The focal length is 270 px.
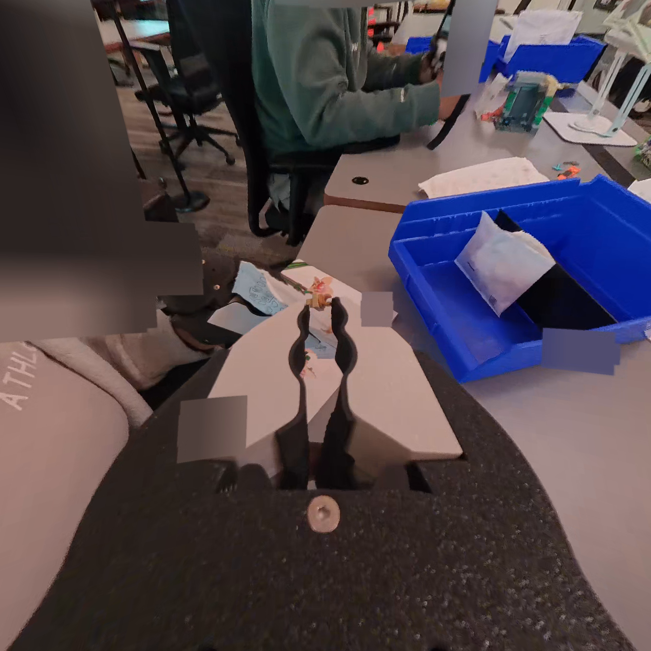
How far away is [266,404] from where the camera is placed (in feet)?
0.244

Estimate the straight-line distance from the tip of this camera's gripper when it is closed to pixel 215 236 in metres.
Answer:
1.719

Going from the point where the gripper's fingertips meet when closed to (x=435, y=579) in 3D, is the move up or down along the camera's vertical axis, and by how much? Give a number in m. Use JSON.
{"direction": "down", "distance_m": 0.050}

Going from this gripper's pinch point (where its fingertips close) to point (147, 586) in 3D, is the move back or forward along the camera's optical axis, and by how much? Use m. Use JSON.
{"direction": "back", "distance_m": 0.102}

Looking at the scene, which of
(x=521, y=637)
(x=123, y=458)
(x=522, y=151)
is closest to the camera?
(x=521, y=637)

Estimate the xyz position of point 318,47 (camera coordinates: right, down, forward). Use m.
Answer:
(-0.014, -0.549, 0.540)

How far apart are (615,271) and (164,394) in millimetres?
599

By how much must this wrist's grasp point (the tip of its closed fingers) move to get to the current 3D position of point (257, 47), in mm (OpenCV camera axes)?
(-150, -612, 469)

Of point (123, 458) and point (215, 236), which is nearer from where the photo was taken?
point (123, 458)

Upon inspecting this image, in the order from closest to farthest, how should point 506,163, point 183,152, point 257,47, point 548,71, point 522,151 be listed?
point 506,163 → point 257,47 → point 522,151 → point 548,71 → point 183,152

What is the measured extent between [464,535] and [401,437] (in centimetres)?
2.2

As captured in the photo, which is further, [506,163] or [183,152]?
[183,152]

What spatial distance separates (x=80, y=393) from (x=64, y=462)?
0.054 meters

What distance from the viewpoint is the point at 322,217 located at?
502 mm

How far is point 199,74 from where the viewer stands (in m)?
1.895

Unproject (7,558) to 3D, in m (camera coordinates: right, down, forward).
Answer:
(-0.171, 0.125, 0.147)

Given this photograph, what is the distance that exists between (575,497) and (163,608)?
1.102ft

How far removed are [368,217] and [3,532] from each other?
53.5 centimetres

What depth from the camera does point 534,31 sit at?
3.323ft

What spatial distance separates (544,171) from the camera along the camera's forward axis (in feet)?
1.930

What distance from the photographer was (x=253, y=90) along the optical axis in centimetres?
70.6

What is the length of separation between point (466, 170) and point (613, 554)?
59.0 centimetres

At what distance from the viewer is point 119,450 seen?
232 mm

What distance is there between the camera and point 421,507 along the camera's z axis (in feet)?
0.165

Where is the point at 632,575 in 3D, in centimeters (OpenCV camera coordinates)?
(23.7, 19.3, 21.1)

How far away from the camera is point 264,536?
0.046 metres
